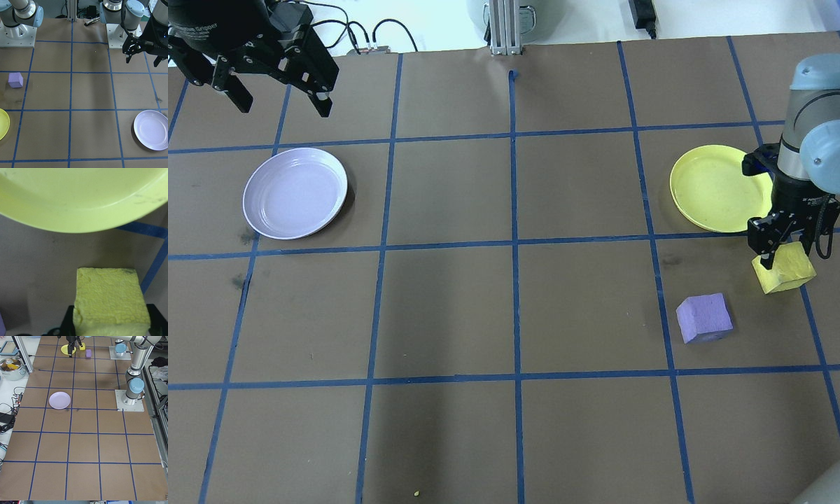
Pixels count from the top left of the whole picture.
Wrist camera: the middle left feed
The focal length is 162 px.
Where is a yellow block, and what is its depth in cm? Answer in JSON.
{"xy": [110, 301], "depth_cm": 13.0}
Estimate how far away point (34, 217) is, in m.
0.113
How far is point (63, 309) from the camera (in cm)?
20.0
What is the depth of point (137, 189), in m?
0.117
